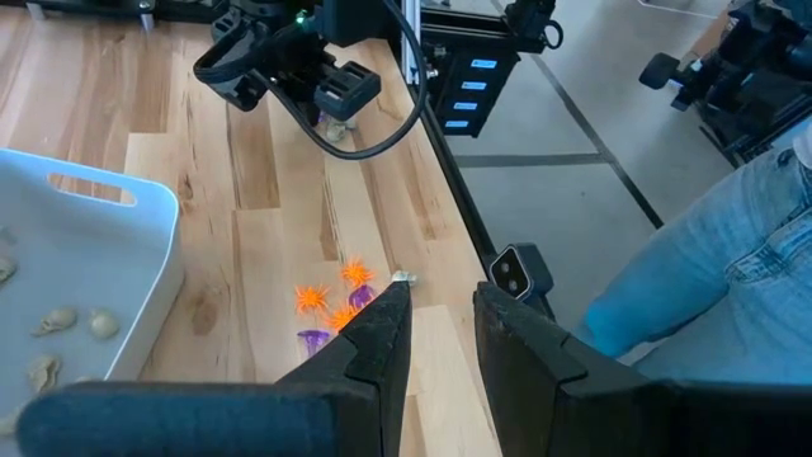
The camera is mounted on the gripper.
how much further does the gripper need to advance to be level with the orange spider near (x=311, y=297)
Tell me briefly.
About 20.8 centimeters along the axis.

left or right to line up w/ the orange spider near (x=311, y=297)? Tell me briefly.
Confirmed: left.

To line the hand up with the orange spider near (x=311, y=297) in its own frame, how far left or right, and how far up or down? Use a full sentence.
It's 9.2 centimeters to the left and 11.4 centimeters down in the gripper's frame.

